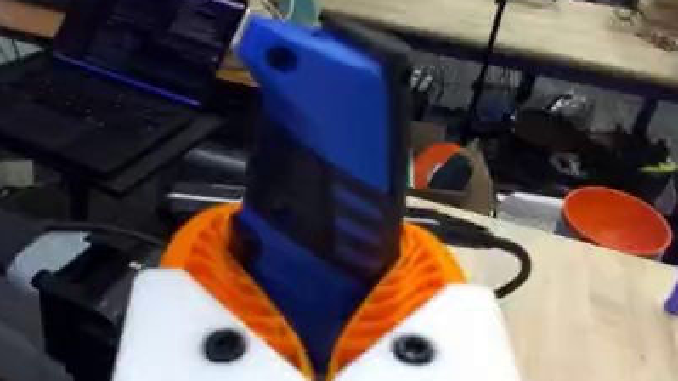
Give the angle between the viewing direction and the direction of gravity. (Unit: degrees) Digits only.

61

